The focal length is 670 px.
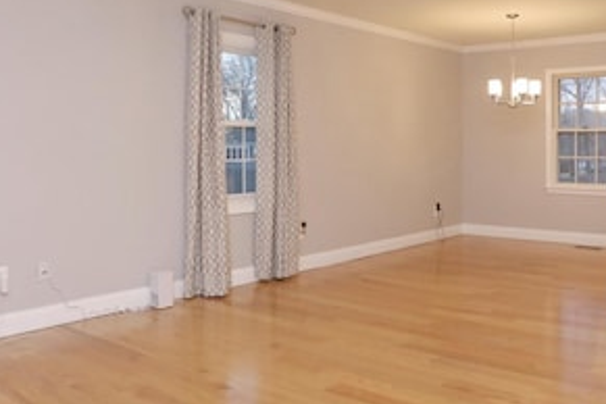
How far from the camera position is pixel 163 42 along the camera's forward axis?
517 centimetres

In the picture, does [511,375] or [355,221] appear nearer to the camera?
[511,375]

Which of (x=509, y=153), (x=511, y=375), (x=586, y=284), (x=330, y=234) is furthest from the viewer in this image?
(x=509, y=153)

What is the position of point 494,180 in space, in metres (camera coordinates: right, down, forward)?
(2.45, -0.29, 8.37)

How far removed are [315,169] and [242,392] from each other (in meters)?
3.34

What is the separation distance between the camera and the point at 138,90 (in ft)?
16.6

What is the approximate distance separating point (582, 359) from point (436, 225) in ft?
14.8

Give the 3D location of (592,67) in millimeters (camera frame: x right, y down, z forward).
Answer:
(3383, -1568, 7491)

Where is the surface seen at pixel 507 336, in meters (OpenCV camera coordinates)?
(1.30, 0.84, 4.23)

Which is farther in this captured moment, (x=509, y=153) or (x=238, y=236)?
(x=509, y=153)

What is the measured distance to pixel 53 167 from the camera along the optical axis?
15.2ft

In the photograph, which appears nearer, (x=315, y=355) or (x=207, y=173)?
(x=315, y=355)

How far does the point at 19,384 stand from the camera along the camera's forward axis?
3603 mm

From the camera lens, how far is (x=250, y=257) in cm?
594

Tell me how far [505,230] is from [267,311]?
4.40m

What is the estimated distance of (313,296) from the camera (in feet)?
17.7

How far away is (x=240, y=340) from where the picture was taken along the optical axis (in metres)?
4.26

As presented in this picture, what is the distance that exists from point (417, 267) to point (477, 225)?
7.94 feet

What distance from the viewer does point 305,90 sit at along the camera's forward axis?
631 cm

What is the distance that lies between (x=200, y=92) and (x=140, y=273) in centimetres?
144

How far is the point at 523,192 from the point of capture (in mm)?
8133

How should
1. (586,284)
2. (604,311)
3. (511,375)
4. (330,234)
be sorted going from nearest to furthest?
(511,375) < (604,311) < (586,284) < (330,234)

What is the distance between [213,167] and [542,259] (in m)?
3.59
